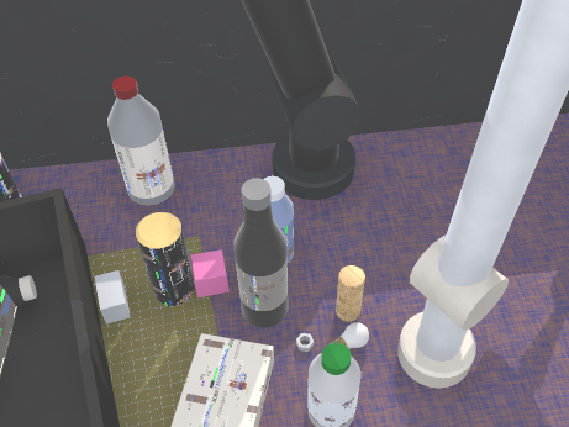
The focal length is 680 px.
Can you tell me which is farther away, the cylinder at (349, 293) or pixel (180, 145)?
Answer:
Pixel (180, 145), it's more distant.
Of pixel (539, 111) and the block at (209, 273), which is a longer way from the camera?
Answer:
That's the block at (209, 273).
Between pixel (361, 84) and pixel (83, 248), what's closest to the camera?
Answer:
It looks like pixel (83, 248) is nearer.
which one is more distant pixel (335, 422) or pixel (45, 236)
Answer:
Pixel (45, 236), it's more distant.
